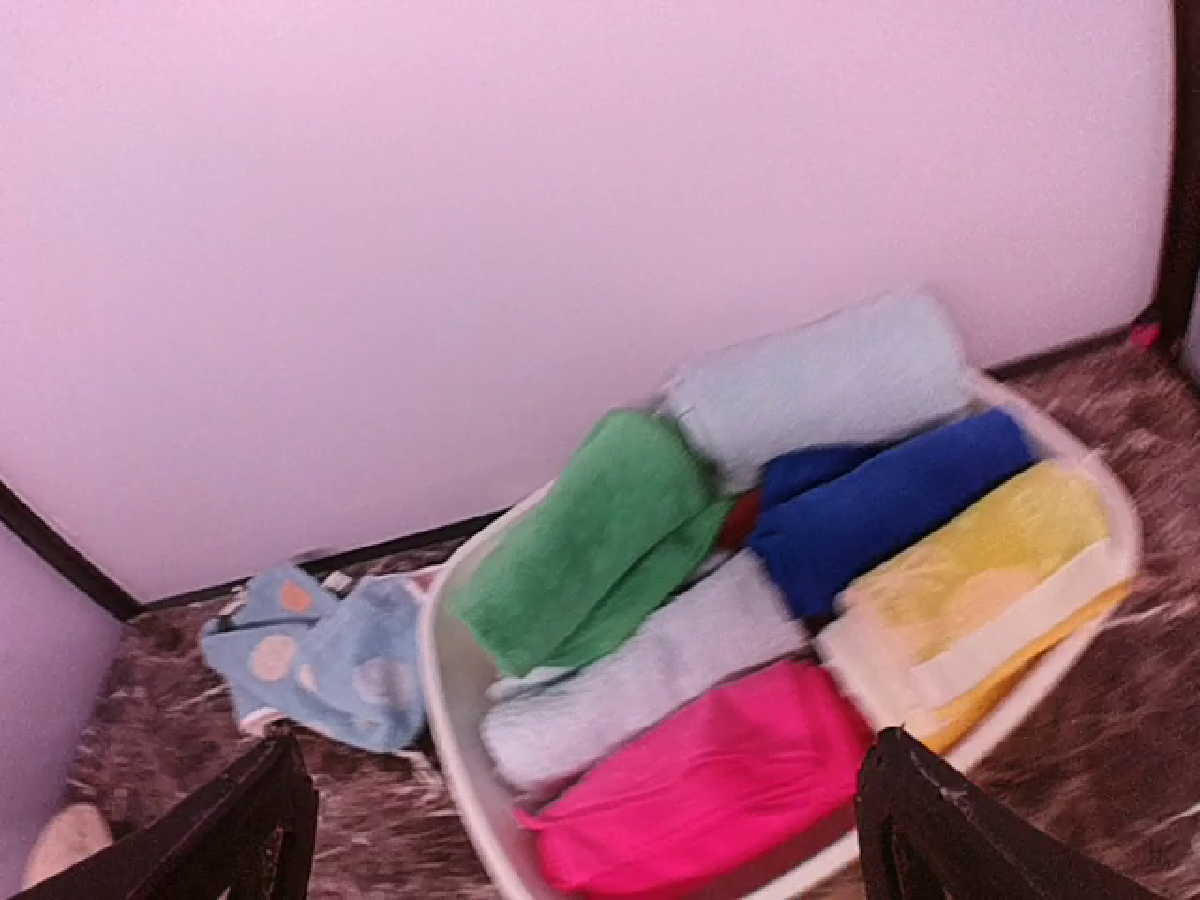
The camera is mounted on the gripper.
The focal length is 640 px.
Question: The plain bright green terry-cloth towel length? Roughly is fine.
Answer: ~15 centimeters

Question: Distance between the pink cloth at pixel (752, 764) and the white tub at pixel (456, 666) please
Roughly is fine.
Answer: ~18 centimeters

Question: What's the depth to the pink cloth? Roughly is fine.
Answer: ~25 centimeters

